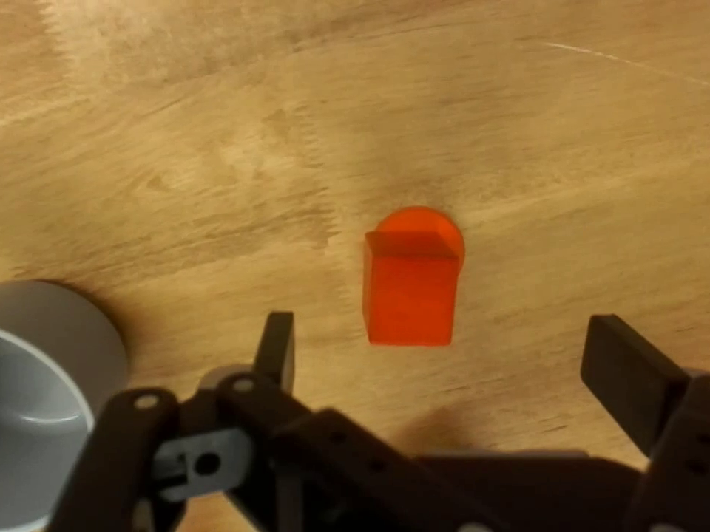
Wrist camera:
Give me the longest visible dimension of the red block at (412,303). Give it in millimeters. 42 millimeters
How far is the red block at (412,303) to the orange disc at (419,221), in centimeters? 4.1 centimeters
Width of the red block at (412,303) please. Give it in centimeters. 3.0 centimeters
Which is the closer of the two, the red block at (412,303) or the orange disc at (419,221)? The red block
